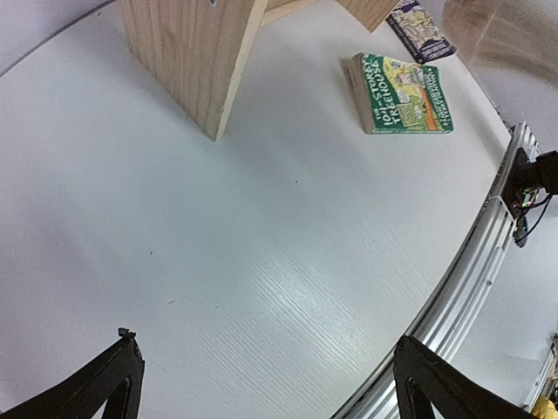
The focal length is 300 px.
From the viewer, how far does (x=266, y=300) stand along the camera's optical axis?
35.1 cm

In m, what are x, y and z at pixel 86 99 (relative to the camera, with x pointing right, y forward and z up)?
(-0.249, 0.331, 0.141)

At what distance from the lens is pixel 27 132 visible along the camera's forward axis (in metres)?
0.300

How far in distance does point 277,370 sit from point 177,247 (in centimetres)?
19.9

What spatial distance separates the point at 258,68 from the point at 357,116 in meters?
0.169

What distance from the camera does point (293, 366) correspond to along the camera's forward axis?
1.126ft

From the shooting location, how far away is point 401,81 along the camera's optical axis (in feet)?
1.453

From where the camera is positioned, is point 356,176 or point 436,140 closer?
point 356,176

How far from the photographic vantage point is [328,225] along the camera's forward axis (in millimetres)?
390

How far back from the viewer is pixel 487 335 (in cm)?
43.4

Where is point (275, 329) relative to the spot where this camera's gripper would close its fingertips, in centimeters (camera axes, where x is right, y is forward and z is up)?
(0.6, 25.4, -10.2)

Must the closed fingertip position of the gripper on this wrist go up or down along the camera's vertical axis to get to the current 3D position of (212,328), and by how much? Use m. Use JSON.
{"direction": "down", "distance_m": 0.094}

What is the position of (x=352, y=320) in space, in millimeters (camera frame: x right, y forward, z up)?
(112, 375, -158)

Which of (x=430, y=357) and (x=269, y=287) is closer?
(x=430, y=357)

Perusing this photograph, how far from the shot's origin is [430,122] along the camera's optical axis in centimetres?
45.1

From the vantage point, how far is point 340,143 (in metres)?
0.418

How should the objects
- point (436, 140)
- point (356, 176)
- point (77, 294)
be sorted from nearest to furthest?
point (77, 294), point (356, 176), point (436, 140)

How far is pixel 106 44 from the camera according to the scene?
1.148 feet

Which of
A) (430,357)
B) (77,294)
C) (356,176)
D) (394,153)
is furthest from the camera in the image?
(394,153)

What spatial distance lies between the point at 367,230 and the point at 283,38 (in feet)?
1.072

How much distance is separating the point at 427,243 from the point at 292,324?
25.5 centimetres

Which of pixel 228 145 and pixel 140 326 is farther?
pixel 228 145

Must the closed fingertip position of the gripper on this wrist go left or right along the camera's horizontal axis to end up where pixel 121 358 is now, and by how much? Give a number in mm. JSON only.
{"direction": "left", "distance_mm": 47}

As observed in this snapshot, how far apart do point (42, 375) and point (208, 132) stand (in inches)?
15.14

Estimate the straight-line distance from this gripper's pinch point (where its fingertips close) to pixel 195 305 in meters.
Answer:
0.258

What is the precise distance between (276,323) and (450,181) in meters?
0.391

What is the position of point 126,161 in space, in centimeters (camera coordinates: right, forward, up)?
(-17.8, 33.4, 5.3)
